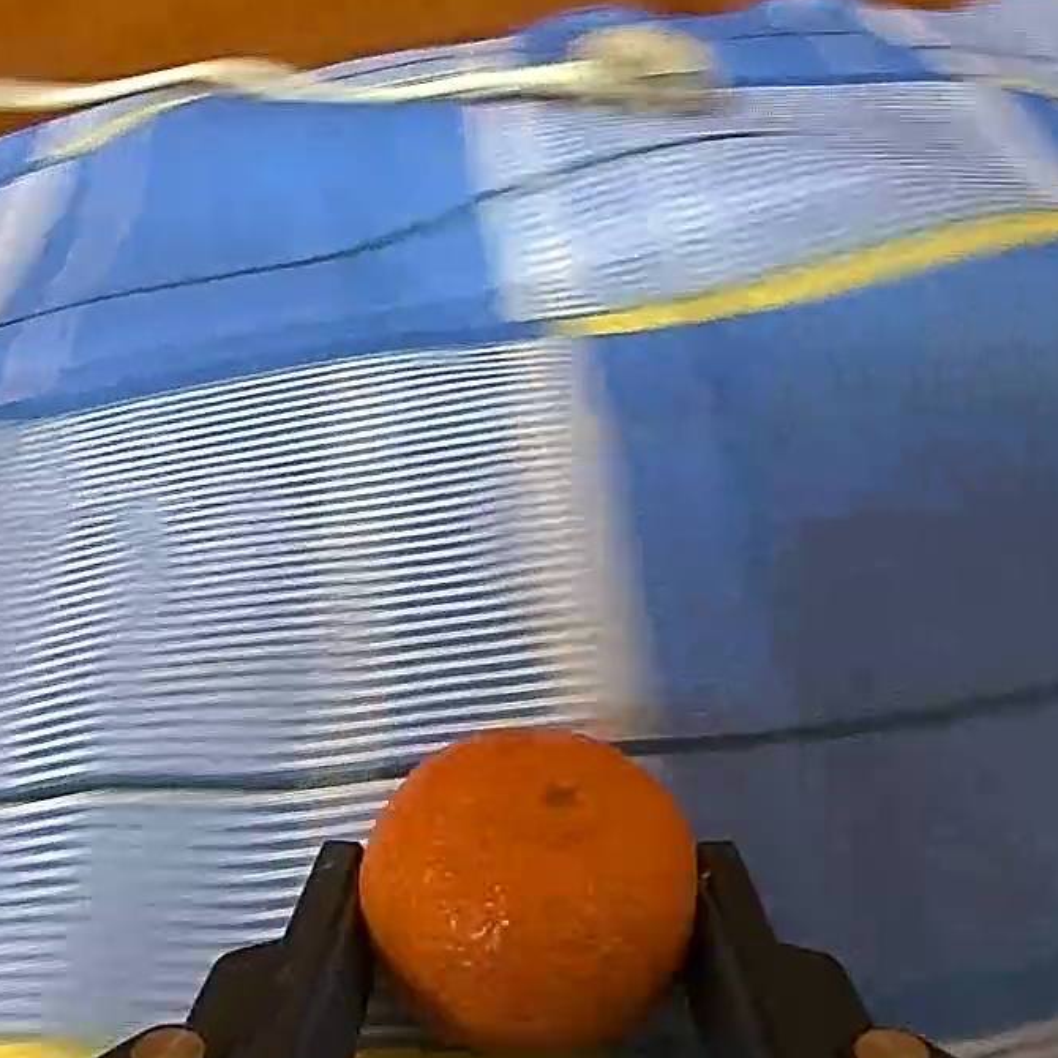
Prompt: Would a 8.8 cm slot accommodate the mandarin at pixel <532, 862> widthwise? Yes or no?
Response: Yes

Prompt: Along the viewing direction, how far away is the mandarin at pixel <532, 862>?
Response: 9.6 cm

